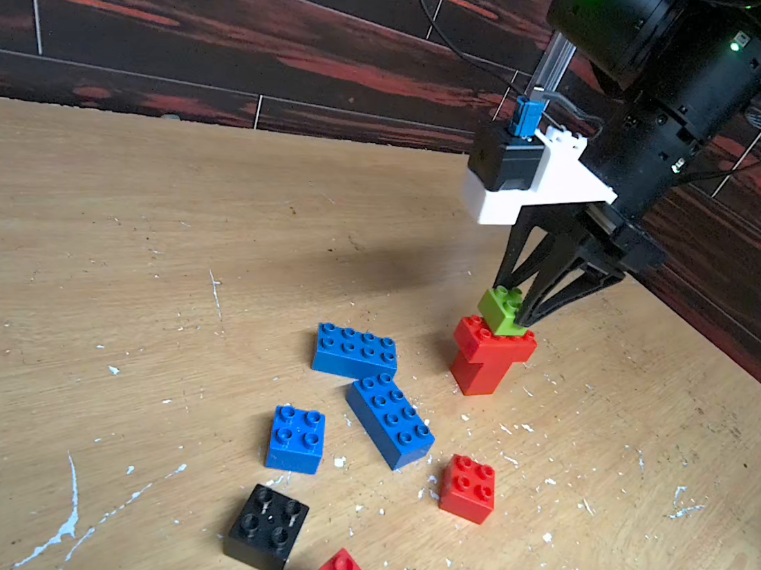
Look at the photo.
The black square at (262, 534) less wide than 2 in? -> Yes
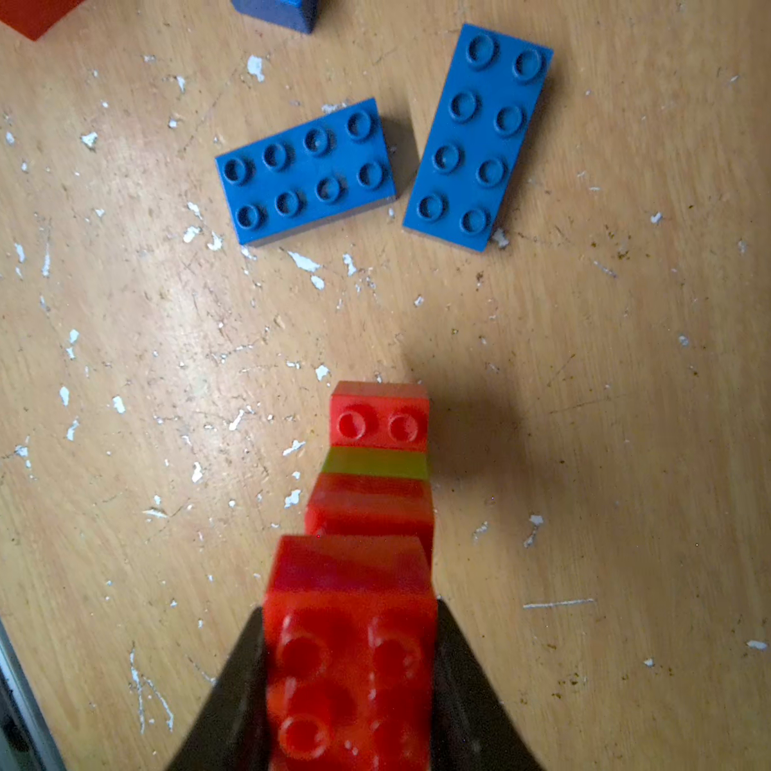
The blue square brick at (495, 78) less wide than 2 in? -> Yes
